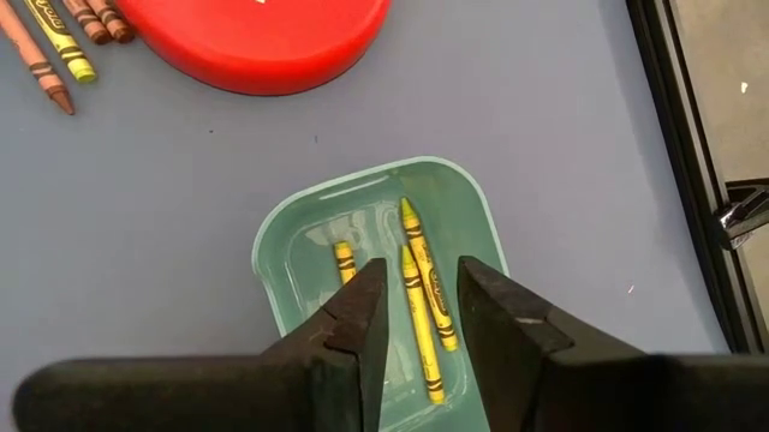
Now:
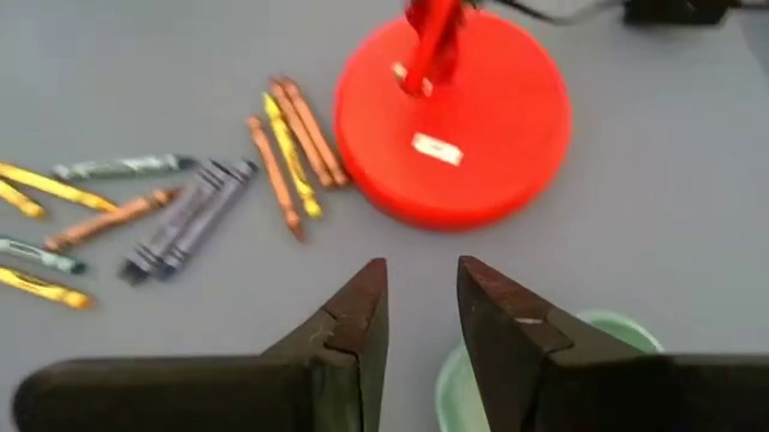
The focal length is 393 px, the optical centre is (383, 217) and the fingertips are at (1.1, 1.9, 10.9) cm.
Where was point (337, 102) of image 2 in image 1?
out of view
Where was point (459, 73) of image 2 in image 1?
out of view
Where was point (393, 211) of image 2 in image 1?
[200, 71]
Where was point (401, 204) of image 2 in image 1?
[215, 64]
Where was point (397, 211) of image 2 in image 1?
[206, 72]
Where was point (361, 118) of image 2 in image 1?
out of view
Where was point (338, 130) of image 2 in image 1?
out of view
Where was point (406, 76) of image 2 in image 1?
out of view
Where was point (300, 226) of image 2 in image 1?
[65, 94]
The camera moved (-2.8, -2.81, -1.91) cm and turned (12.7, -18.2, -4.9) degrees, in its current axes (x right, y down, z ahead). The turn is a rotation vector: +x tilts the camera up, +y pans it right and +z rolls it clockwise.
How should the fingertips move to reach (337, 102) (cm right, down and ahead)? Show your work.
Same point in image 1: out of view, so can't triangulate
Depth: about 24.3 cm
Right of the camera = (x - centre x) * depth / focal length = (337 - 383) * 24.3 / 393 = -2.8 cm
Down from the camera = (y - centre y) * depth / focal length = (102 - 217) * 24.3 / 393 = -7.1 cm
Offset = (right, down, depth) - fingertips = (-2.8, -7.1, 24.3) - (1.1, 1.9, 10.9) = (-3.9, -9.0, 13.4) cm
Between the fingers? no
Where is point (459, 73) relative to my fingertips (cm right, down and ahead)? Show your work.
Same point in image 1: out of view, so can't triangulate
Depth: about 24.1 cm
Right of the camera = (x - centre x) * depth / focal length = (459 - 383) * 24.1 / 393 = 4.7 cm
Down from the camera = (y - centre y) * depth / focal length = (73 - 217) * 24.1 / 393 = -8.8 cm
Offset = (right, down, depth) - fingertips = (4.7, -8.8, 24.1) - (1.1, 1.9, 10.9) = (3.6, -10.7, 13.2) cm
Between the fingers? no
